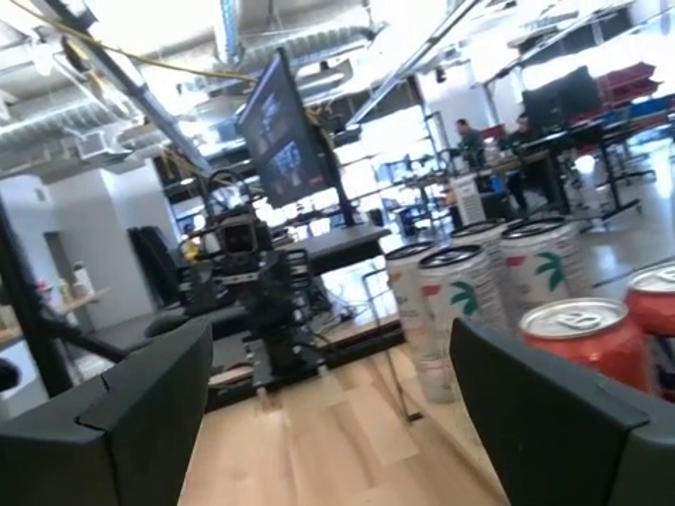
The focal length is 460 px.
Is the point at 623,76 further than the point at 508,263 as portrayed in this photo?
Yes

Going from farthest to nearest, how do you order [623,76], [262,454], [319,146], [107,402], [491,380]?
[623,76]
[319,146]
[262,454]
[491,380]
[107,402]

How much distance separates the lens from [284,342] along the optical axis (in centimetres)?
76.6

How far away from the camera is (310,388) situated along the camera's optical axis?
2.368 feet

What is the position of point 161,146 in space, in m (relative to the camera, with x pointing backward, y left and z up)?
(-5.033, 2.012, 1.210)

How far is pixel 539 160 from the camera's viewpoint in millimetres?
4661

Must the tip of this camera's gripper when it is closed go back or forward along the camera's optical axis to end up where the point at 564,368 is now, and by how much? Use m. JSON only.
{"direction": "back", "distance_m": 0.029}

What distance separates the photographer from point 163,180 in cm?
514.6

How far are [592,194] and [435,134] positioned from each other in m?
1.739

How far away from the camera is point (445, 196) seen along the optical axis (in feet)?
14.518

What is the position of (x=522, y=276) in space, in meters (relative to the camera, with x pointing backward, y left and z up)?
(-0.375, -0.146, -0.019)

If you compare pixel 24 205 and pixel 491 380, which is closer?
pixel 491 380

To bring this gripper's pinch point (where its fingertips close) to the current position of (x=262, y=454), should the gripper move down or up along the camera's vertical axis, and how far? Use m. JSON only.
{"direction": "down", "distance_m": 0.233}

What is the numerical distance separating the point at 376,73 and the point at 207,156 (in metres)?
1.984

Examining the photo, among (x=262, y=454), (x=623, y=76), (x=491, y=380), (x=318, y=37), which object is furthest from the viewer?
(x=623, y=76)

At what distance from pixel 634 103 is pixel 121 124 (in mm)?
5140

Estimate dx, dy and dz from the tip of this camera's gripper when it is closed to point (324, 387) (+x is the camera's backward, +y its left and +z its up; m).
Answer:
(-0.602, 0.023, -0.191)

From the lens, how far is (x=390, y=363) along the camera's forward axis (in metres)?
0.712

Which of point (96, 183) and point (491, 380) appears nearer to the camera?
point (491, 380)

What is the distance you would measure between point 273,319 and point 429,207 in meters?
4.415

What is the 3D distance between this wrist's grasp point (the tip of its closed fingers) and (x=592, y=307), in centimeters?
22.6

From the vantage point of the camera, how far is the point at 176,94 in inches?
162.66

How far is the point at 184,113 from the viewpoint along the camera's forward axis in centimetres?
456.7

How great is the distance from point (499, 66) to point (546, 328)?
17.957 ft

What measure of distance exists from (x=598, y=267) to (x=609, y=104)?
6.559 feet

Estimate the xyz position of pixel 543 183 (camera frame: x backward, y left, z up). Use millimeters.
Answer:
(-4747, -2050, 696)

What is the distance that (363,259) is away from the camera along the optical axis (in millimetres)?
1186
